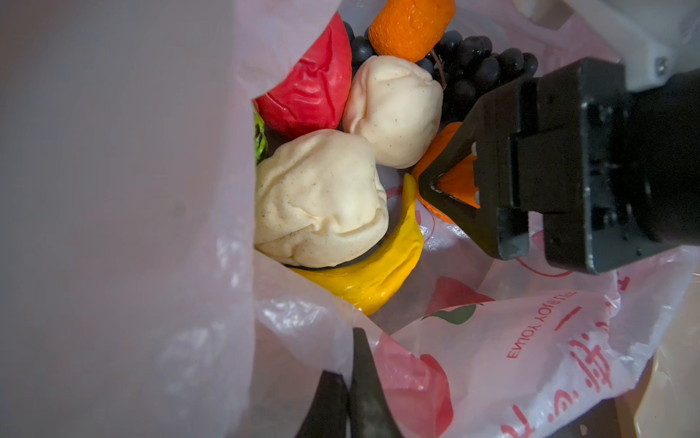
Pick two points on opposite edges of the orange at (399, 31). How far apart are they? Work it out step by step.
Actual size: about 4.8 cm
Edges: (369, 31), (444, 31)
Apparent size = 444 - 369 = 75 px
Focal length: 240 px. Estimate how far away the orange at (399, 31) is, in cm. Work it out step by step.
Depth = focal length * actual size / apparent size = 240 * 4.8 / 75 = 15.4 cm
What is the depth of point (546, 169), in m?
0.088
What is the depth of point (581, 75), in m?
0.077
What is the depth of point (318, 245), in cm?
10.5
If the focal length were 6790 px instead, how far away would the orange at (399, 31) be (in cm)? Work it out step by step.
Depth = focal length * actual size / apparent size = 6790 * 4.8 / 75 = 434.6 cm
